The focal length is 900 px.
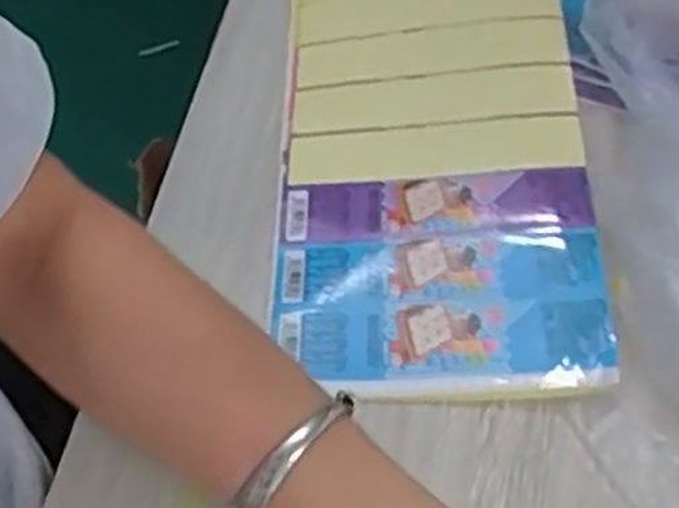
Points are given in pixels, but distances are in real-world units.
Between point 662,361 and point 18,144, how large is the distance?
31.1cm

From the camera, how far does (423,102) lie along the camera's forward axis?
1.794ft

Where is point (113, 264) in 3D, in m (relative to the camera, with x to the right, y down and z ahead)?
(-0.084, 0.004, 0.333)

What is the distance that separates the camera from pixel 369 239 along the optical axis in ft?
1.628

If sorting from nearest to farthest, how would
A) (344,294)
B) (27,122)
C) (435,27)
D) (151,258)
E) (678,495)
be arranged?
(27,122)
(151,258)
(678,495)
(344,294)
(435,27)

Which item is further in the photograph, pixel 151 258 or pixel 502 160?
pixel 502 160

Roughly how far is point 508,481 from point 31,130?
0.864 ft

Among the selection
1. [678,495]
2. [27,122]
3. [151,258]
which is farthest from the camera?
[678,495]

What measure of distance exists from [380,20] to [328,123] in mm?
94

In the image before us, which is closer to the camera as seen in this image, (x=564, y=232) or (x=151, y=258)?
(x=151, y=258)

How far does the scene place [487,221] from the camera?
1.610ft

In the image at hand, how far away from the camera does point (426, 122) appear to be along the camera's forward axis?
21.16 inches

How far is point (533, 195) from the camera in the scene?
49.7 cm

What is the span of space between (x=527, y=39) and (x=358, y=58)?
0.357ft

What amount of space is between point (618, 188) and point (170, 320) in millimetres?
286

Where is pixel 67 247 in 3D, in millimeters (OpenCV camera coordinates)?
(-100, -3, 331)

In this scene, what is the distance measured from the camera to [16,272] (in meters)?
0.333

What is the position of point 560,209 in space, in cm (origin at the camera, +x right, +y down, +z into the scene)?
(12.2, -2.5, 49.2)

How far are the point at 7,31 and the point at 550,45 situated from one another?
354 millimetres

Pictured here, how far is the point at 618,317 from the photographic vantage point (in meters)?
0.453

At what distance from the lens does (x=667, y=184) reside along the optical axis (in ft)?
1.613

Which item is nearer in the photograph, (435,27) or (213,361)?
(213,361)

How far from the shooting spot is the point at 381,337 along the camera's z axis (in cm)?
45.6
